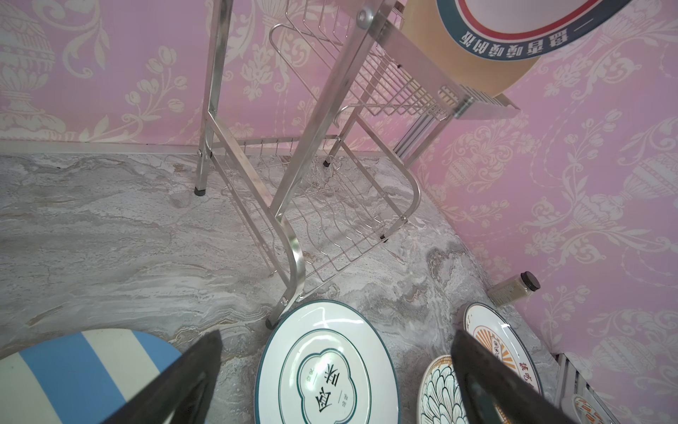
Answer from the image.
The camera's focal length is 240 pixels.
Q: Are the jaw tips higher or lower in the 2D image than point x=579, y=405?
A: higher
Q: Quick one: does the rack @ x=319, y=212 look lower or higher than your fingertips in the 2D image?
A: higher
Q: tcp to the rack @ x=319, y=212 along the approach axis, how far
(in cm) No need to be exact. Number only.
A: 38
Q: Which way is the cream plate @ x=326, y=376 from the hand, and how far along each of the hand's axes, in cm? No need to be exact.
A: left: 1; down: 25; forward: 13
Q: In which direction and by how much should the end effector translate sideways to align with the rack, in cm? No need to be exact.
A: left: 3
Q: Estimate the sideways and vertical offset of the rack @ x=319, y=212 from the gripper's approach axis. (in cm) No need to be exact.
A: left: 3; down: 15
